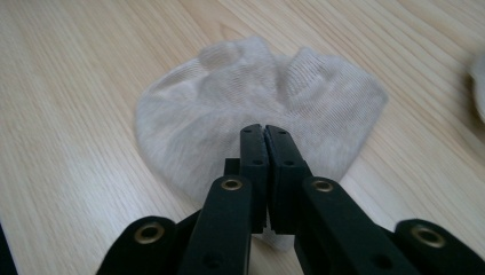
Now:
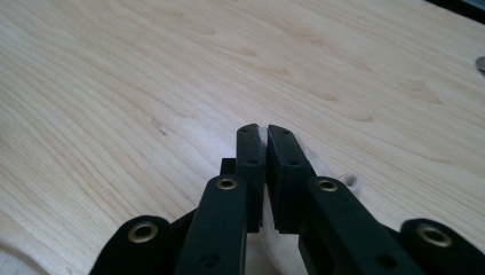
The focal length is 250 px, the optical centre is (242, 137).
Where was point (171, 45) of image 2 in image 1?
out of view
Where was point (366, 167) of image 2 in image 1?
out of view
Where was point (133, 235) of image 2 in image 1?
on the gripper
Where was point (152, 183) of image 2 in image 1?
[351, 15]
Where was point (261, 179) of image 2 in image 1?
on the gripper
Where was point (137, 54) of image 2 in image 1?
out of view
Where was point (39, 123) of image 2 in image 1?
out of view
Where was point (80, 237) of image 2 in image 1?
[289, 37]
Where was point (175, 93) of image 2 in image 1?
out of view
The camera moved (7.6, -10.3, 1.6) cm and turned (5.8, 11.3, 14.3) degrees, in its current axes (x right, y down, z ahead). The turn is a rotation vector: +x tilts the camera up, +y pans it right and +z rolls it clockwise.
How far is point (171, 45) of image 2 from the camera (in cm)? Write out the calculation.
Same point in image 1: out of view, so can't triangulate
Depth: about 23.1 cm
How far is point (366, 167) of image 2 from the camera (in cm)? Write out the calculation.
Same point in image 1: out of view, so can't triangulate
Depth: about 18.1 cm
